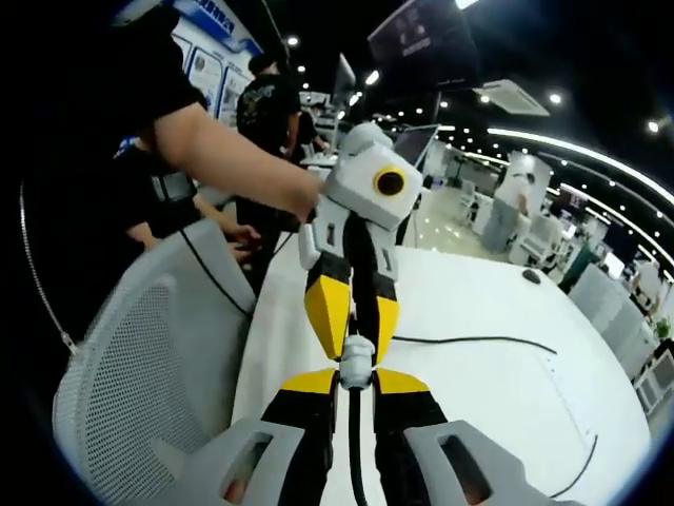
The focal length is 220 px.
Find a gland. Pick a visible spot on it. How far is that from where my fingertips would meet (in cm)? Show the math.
Where the fingertips would meet: at (352, 364), depth ≈ 12.5 cm
Gland: at (358, 362), depth ≈ 11.0 cm
Ahead = object depth - fingertip depth = 11.0 - 12.5 = -1.5 cm
Right of the fingertips ≈ 0.3 cm
Down from the fingertips ≈ -0.9 cm
Distance = √(ahead² + right² + down²) = √((-1.5)² + 0.3² + (-0.9)²) = 1.8 cm
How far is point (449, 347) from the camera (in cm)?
34.5
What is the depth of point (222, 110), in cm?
169.8
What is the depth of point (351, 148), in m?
0.18
